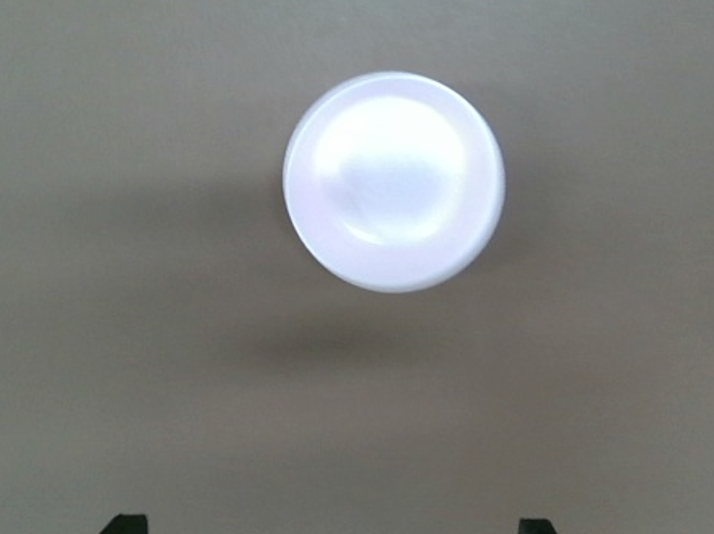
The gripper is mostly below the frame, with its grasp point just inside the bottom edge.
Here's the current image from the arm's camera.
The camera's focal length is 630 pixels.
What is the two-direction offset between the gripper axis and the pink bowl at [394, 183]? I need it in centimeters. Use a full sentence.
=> To line the gripper up with the pink bowl at [394, 183] in its own frame, it should move 2.2 cm to the right and 11.0 cm up.
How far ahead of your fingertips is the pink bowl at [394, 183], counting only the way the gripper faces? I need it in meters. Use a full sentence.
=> Projected onto the approach axis, the distance from the fingertips to the pink bowl at [394, 183] comes to 0.230 m.
